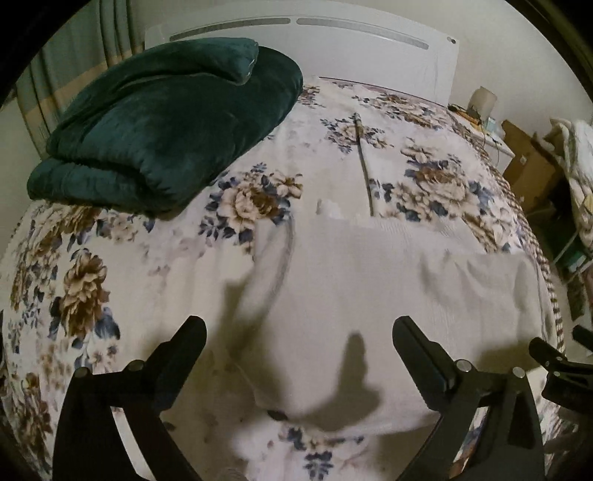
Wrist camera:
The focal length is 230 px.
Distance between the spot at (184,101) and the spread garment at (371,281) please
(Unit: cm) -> Looks like 43.5 cm.
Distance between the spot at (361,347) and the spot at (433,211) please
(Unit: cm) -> Looks like 33.5 cm.
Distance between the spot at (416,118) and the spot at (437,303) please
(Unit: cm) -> Looks like 74.8 cm.
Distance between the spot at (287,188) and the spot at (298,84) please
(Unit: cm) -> Looks like 49.8 cm.
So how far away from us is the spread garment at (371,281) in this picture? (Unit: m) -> It's about 0.176 m away.
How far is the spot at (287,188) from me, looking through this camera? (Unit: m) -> 0.376 m from the camera.
